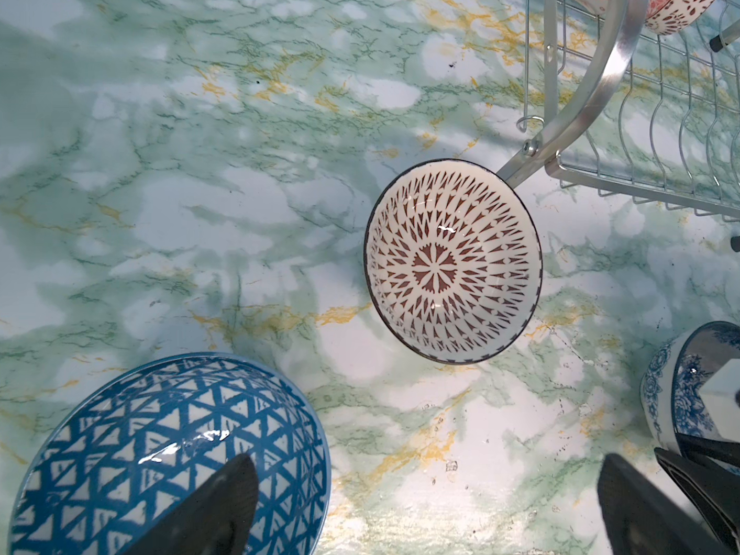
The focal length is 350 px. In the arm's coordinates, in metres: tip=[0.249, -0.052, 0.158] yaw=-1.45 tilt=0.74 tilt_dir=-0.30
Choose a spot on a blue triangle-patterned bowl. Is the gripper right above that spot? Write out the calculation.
Blue triangle-patterned bowl: at (146, 457)
Where the gripper would land: (344, 398)
Gap right in the image ≈ -0.102 m
Gap up in the image ≈ -0.020 m
Image right, in the arm's axes = (cos(yaw), sin(yaw)) = (cos(-1.45), sin(-1.45)) = (0.121, -0.993)
Image up, in the arm's axes = (-sin(yaw), cos(yaw)) = (0.993, 0.121)
Move = gap right * image right + gap up * image up = -0.102 * (0.121, -0.993) + (-0.020) * (0.993, 0.121) = (-0.032, 0.099) m
Goal = tip + move = (0.249, -0.052) + (-0.032, 0.099) = (0.217, 0.047) m
Distance to move = sqrt((-0.032)^2 + 0.099^2) = 0.104 m
Lined up (within 0.02 m)? 0.104 >= 0.02, so no
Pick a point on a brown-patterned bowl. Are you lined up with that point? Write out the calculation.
Brown-patterned bowl: at (451, 260)
Where the gripper would land: (344, 398)
Gap right in the image ≈ 0.071 m
Gap up in the image ≈ 0.089 m
Image right, in the arm's axes = (cos(yaw), sin(yaw)) = (cos(-1.45), sin(-1.45)) = (0.121, -0.993)
Image up, in the arm's axes = (-sin(yaw), cos(yaw)) = (0.993, 0.121)
Move = gap right * image right + gap up * image up = 0.071 * (0.121, -0.993) + 0.089 * (0.993, 0.121) = (0.097, -0.060) m
Goal = tip + move = (0.249, -0.052) + (0.097, -0.060) = (0.346, -0.112) m
Distance to move = sqrt(0.097^2 + (-0.060)^2) = 0.114 m
Lined up (within 0.02 m)? 0.114 >= 0.02, so no
